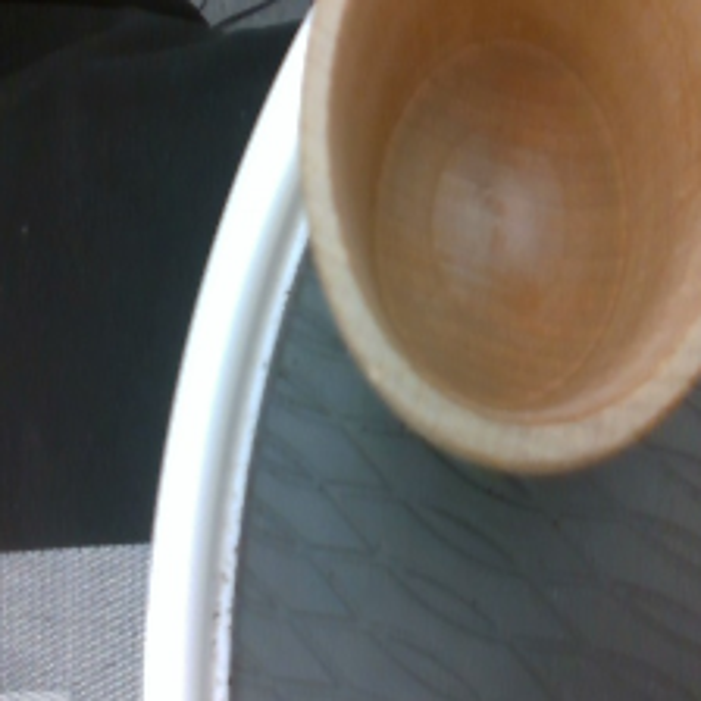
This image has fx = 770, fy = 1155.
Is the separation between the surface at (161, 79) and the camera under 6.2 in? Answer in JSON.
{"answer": false}
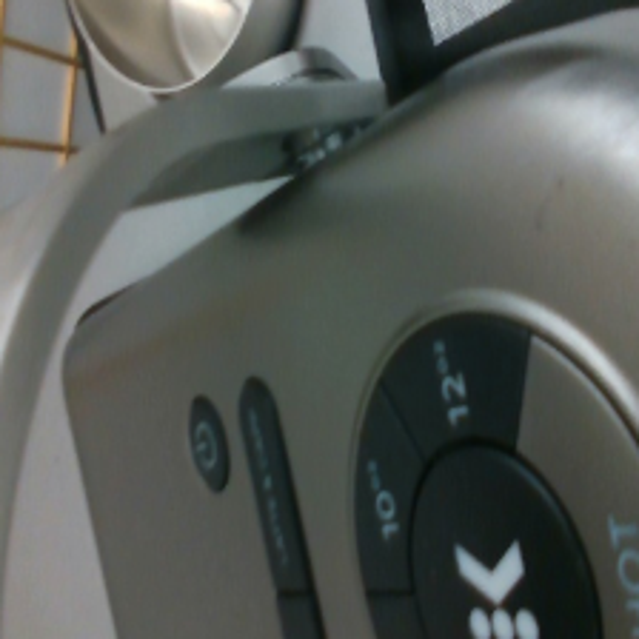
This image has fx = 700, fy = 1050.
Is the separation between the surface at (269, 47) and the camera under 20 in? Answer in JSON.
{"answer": true}
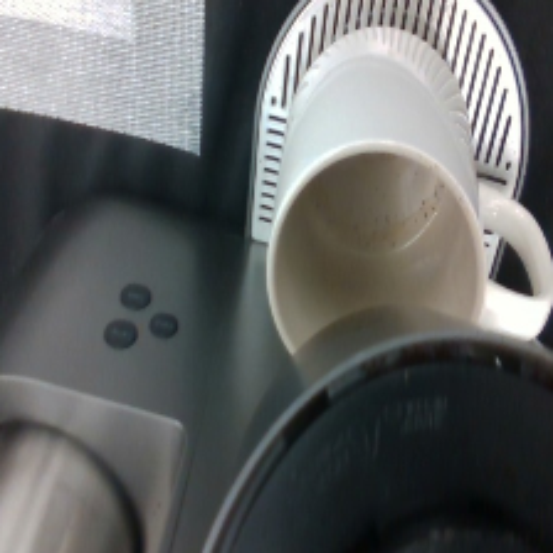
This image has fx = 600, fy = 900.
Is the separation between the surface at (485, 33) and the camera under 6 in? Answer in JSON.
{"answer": false}
